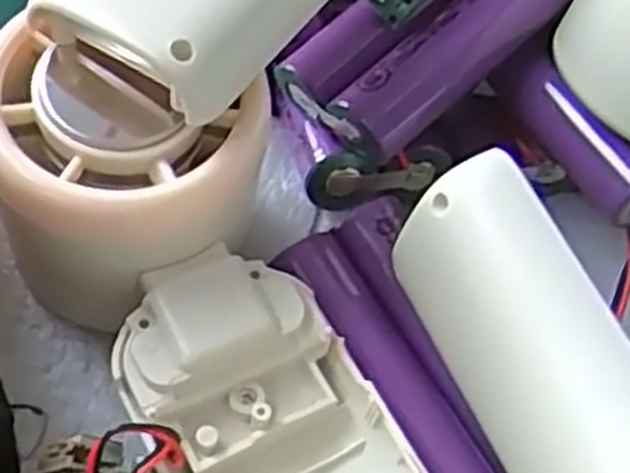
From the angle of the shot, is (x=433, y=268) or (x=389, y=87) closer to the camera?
(x=433, y=268)

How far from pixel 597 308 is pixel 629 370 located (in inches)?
0.42

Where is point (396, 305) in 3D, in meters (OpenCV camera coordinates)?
(0.017, 0.014, 0.199)

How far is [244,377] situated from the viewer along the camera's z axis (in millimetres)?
179

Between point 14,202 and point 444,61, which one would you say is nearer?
point 14,202

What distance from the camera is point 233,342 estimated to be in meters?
0.175

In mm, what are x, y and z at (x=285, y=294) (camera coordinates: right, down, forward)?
(-6, 11, 183)

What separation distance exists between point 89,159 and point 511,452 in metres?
0.093

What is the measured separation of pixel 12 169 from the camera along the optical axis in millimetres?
165

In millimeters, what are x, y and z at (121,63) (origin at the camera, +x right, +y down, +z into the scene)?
(-35, -32, 172)

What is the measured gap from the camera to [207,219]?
0.174 m

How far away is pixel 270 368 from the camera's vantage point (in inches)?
7.13

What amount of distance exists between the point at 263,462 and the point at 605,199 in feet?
0.315

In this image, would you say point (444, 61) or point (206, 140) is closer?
point (206, 140)

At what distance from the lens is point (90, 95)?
18.4cm

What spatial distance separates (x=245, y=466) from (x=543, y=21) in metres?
0.120

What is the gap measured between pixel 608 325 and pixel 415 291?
42mm

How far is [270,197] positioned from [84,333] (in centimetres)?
5.8

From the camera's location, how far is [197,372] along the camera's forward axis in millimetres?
173

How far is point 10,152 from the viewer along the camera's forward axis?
166 mm

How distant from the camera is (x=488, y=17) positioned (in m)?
0.215
